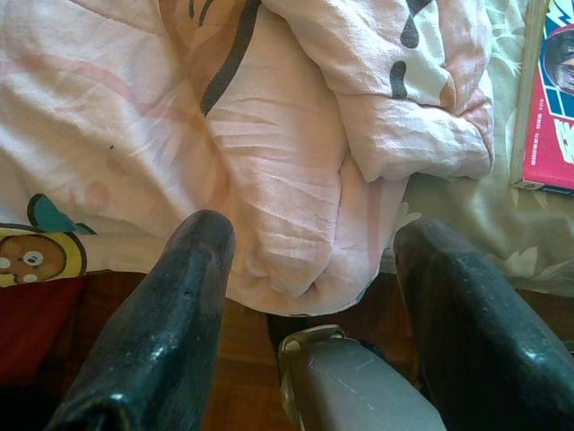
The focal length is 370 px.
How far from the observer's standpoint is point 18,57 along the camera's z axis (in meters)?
0.224

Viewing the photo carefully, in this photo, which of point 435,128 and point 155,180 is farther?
point 155,180

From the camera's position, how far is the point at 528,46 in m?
0.265

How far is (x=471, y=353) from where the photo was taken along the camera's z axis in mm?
62

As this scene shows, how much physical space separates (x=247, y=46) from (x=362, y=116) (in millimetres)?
81

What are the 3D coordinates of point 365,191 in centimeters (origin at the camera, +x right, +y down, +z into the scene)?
(4.7, -1.5, 22.2)

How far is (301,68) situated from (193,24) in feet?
0.243

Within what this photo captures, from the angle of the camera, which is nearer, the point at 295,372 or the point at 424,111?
the point at 424,111

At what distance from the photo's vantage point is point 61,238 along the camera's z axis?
290mm

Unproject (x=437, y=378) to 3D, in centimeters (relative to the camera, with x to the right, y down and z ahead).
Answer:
(3.0, 3.3, 7.4)

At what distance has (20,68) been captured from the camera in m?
0.224

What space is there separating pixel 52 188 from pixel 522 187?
13.01 inches

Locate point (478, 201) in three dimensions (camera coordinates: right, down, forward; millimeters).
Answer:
(141, -11, 268)

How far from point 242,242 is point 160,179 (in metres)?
0.067

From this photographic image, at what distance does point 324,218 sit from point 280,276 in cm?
4.9

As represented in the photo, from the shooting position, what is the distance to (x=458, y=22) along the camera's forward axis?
0.690 ft

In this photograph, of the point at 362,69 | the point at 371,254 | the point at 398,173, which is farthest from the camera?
the point at 371,254

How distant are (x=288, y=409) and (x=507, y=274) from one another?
0.216 m

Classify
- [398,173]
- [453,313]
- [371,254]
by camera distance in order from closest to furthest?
1. [453,313]
2. [398,173]
3. [371,254]

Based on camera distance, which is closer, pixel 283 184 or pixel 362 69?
pixel 362 69

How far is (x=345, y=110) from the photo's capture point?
0.649 ft

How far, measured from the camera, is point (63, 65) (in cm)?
22.5

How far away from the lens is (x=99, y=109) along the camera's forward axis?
0.225 meters
